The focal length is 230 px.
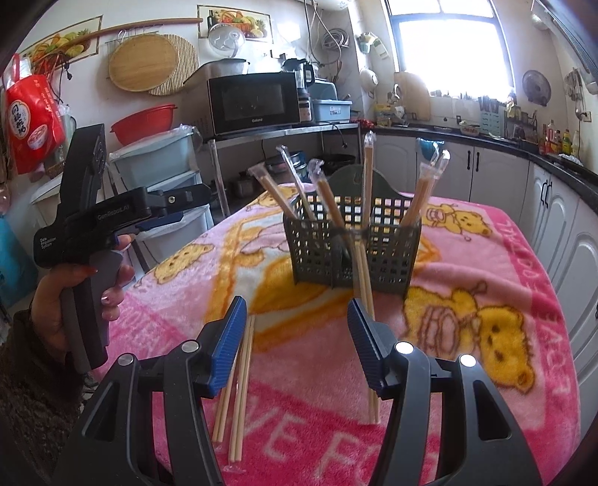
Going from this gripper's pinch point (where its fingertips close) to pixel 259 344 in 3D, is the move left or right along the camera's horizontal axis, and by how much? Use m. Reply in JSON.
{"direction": "left", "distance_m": 0.047}

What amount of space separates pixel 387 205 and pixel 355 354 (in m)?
0.210

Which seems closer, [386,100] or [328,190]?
[328,190]

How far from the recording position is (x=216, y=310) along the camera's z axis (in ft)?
1.050

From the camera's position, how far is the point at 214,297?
1.134 feet

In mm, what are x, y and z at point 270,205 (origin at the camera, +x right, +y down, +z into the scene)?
(-79, -125, 693)

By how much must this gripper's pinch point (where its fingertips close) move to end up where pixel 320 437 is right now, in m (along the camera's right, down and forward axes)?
(0.020, 0.135, 0.023)

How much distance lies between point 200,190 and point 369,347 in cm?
16.8

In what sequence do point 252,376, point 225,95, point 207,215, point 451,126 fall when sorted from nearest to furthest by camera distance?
point 252,376, point 225,95, point 207,215, point 451,126

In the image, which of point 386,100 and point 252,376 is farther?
point 386,100

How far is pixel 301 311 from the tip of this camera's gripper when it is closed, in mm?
180

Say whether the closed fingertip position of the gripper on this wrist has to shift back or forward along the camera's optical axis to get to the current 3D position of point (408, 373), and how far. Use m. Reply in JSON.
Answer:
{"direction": "back", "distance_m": 0.066}

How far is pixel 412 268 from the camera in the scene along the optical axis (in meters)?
0.270

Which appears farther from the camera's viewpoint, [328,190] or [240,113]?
[240,113]

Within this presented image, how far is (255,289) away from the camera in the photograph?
13.92 inches

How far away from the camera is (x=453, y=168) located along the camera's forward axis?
1185 millimetres

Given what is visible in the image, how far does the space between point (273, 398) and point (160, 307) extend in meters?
0.256

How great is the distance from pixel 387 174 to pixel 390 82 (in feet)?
3.203

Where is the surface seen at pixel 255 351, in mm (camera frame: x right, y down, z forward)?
(-49, 125, 250)

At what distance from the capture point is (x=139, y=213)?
0.398 ft

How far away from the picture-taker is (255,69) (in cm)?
116.3

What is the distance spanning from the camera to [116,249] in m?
0.165

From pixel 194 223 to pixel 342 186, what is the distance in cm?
74.1

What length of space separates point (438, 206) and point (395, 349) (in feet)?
2.009

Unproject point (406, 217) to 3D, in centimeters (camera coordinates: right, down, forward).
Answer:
(12.6, -3.3, 24.1)

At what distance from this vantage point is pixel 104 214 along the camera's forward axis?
0.116 meters

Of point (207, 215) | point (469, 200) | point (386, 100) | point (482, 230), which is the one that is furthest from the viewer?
point (386, 100)
